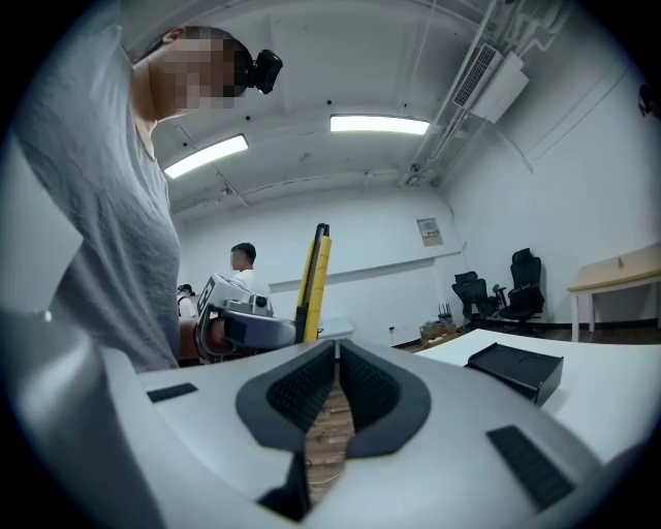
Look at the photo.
In this picture, how far from the camera is the surface at (364, 329) (cm)? Answer in JSON.
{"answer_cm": 234}
In this picture, how far from the camera is the surface at (275, 299) (cm)? Answer in JSON.
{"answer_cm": 240}
In this picture, how far from the camera is the surface at (289, 240) (cm)? Answer in JSON.
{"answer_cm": 252}
In this picture, how far from the camera is the surface at (200, 196) (cm)? Answer in JSON.
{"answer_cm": 224}
